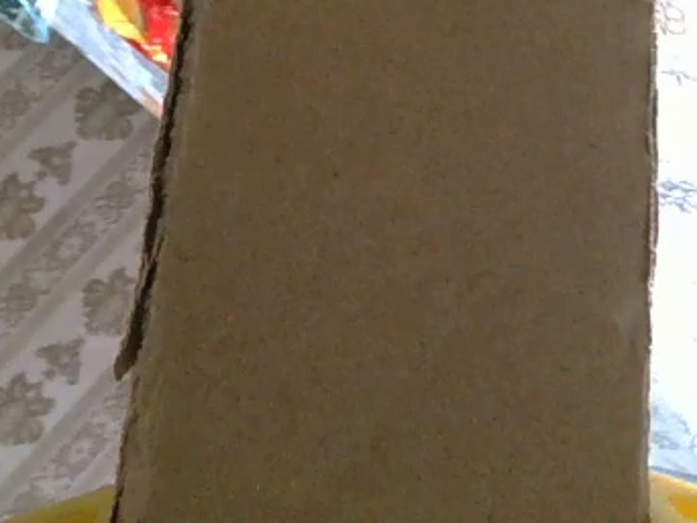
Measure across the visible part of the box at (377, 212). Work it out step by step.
Real span ≈ 4.7 cm
Edge pixels: (158, 209), (653, 218)
Apparent span = √((653 - 158)² + (218 - 209)²) = 495 px
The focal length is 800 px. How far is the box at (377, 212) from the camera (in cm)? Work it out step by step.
Distance = focal length · real span / apparent span = 800 · 4.7 / 495 = 7.6 cm
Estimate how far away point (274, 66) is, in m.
0.078
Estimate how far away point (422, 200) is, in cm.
7.6
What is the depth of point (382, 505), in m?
0.070
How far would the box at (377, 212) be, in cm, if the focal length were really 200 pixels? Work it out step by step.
Distance = focal length · real span / apparent span = 200 · 4.7 / 495 = 1.9 cm
